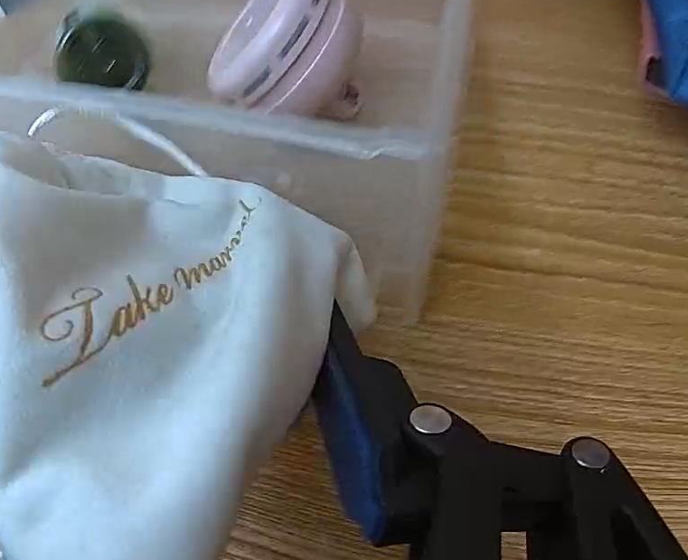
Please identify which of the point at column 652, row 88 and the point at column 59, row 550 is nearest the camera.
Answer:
the point at column 59, row 550
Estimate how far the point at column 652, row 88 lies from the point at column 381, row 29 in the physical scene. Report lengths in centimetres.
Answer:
~13.9 cm
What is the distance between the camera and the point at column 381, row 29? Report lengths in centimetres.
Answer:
~25.6 cm
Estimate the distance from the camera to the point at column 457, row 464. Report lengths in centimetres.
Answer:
~8.1 cm
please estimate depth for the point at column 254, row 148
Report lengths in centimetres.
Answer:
~13.0 cm
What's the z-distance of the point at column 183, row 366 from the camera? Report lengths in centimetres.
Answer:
~8.7 cm
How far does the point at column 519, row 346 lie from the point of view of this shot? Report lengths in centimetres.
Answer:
~17.3 cm
